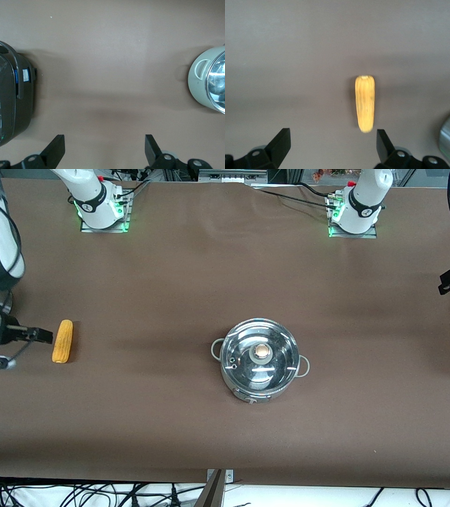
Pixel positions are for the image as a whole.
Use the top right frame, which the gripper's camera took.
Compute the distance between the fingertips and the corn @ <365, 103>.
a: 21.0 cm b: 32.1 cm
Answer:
a
